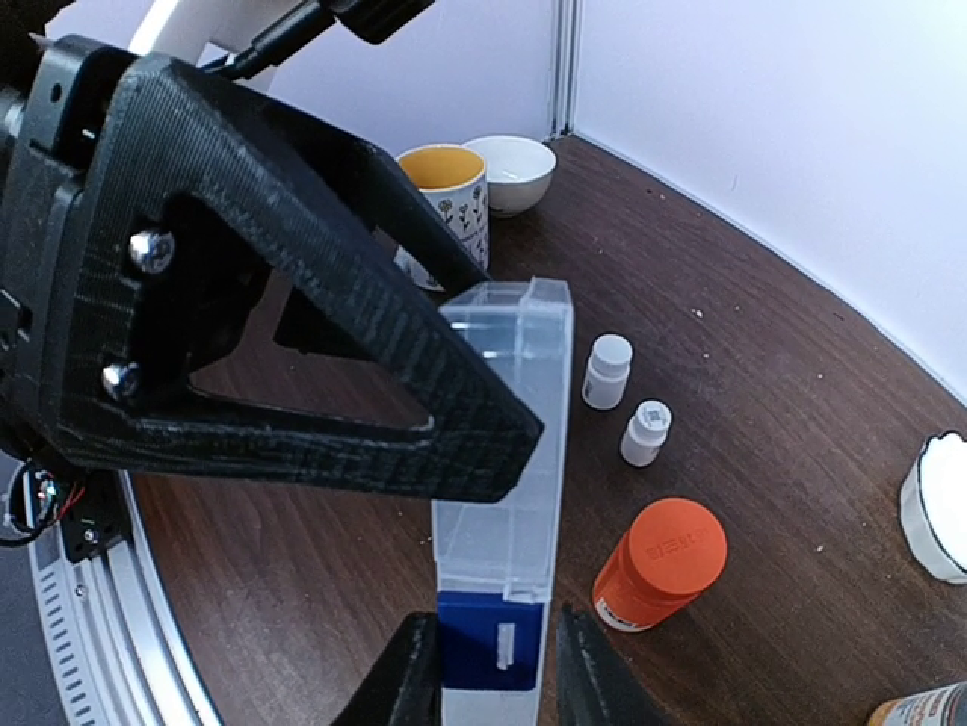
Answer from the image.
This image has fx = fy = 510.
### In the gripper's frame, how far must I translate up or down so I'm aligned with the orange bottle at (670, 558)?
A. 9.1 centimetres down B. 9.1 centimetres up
A.

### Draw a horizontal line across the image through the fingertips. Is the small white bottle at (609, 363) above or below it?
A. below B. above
B.

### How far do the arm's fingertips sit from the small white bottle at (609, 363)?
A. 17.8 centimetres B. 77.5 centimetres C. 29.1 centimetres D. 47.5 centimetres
C.

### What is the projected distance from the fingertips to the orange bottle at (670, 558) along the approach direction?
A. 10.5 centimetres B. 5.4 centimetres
A.

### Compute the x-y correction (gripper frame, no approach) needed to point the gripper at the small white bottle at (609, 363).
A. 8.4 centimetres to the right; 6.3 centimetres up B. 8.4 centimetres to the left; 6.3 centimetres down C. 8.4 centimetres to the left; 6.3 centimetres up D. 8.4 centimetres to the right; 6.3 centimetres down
D.

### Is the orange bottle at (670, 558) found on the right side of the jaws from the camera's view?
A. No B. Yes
B.

